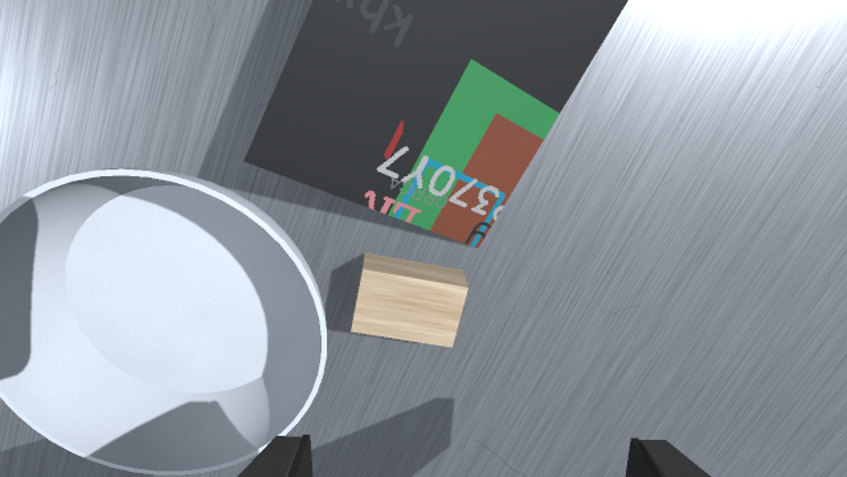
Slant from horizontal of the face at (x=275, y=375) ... 62 degrees
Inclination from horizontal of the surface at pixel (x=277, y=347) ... 0 degrees
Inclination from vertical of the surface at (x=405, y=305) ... 90 degrees
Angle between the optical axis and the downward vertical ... 20 degrees
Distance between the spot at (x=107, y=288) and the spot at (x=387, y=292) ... 7.5 centimetres
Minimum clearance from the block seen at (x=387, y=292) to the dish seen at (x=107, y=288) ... 0.8 centimetres
